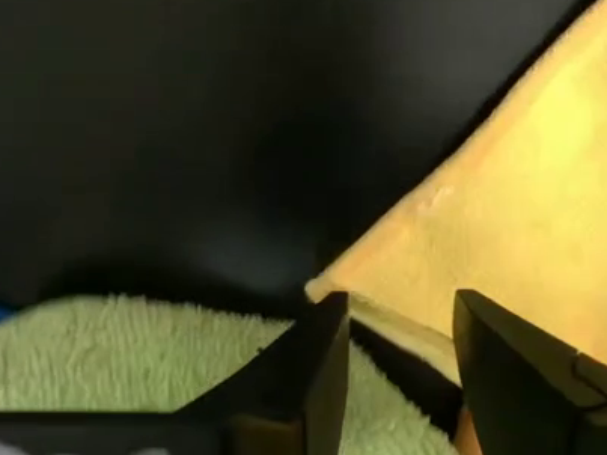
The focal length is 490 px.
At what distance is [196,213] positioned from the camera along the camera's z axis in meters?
0.132

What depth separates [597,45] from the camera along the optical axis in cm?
11.3

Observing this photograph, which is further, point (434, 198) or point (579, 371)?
point (434, 198)

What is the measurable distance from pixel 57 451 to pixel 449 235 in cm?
11.0

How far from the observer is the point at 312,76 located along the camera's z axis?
119 mm

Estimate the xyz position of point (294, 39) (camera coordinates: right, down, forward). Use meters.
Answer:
(-0.002, -0.045, 0.116)

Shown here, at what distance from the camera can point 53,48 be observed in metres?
0.121

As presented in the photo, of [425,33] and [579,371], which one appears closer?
[579,371]

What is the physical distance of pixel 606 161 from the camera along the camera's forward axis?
4.77 inches

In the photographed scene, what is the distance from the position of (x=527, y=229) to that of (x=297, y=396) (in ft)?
0.306

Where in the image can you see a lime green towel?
(125, 353)

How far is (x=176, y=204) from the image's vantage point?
0.131 meters

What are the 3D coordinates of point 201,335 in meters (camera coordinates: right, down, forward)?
(-0.026, 0.028, 0.131)

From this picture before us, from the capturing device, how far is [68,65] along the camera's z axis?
0.399 ft

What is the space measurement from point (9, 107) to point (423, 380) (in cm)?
13.3

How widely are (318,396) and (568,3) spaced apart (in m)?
0.107

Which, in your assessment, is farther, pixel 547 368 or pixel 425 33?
pixel 425 33

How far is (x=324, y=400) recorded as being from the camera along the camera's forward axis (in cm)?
7.2
